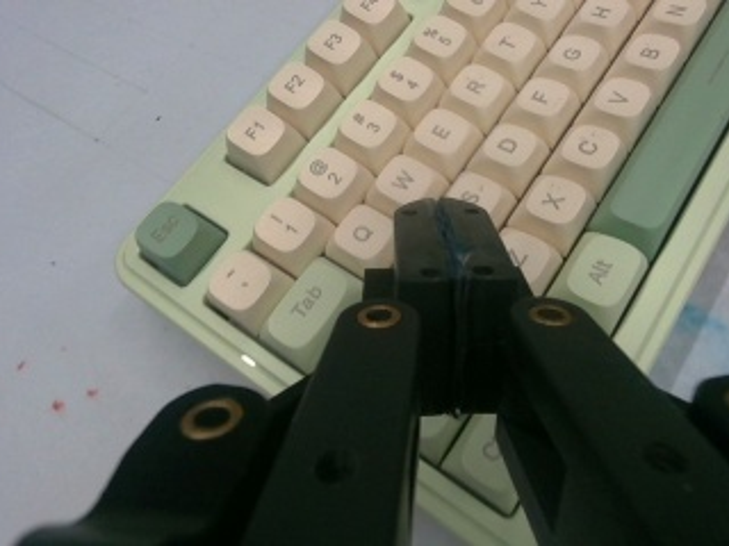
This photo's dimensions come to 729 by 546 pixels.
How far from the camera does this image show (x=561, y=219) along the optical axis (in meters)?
0.120

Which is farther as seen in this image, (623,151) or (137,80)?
(137,80)

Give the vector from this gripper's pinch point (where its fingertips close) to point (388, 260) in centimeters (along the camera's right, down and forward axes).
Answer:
(-0.8, 0.1, 2.2)

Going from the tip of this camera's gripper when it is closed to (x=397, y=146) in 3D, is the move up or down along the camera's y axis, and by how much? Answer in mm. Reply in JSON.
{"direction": "up", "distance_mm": 32}

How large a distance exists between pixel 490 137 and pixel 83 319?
0.498ft

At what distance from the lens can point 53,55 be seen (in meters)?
0.255

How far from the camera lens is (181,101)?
219mm

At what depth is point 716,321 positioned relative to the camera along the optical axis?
12.7 cm

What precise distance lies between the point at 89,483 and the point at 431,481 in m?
0.109

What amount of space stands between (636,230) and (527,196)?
0.092 ft

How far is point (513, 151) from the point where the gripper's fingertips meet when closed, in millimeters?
45

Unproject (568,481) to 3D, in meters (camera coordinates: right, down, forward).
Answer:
(0.025, 0.026, 0.059)

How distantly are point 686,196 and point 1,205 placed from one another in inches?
9.99

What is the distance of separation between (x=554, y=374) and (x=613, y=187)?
8.2 centimetres

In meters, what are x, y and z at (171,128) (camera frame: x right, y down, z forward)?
(-0.079, -0.060, 0.213)

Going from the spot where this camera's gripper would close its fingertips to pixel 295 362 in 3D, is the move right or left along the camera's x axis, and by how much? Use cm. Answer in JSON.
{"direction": "left", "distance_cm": 3.2}

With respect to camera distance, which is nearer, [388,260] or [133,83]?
[388,260]

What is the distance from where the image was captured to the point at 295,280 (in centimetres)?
13.5

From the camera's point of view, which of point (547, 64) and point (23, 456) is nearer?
point (547, 64)

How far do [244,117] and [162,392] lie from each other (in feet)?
0.294

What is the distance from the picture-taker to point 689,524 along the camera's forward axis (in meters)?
0.042

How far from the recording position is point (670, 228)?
0.123 m

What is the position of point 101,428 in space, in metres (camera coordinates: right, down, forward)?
(-0.082, 0.049, 0.162)

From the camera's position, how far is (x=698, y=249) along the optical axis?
0.118 metres

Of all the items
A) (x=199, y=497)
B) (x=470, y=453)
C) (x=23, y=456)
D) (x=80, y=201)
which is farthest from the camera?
(x=80, y=201)

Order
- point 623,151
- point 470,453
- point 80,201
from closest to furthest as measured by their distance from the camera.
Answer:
point 470,453
point 623,151
point 80,201

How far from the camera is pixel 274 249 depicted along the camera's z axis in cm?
13.2
